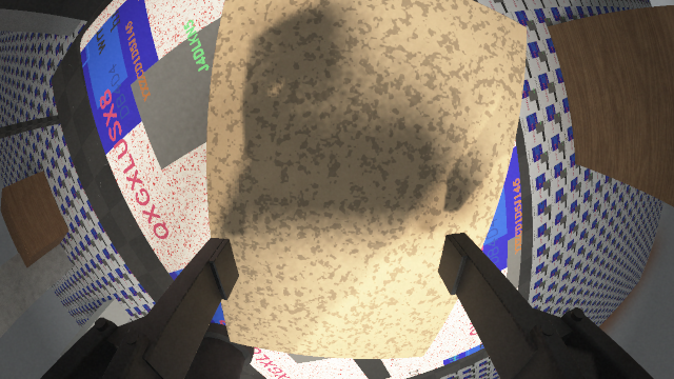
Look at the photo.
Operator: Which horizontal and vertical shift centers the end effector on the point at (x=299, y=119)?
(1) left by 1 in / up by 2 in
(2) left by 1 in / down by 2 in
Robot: 1
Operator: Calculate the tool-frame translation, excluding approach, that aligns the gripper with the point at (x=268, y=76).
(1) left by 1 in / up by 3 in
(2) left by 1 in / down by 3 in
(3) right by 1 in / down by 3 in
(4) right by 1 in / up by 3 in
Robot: 1
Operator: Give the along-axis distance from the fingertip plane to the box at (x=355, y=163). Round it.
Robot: 1 in
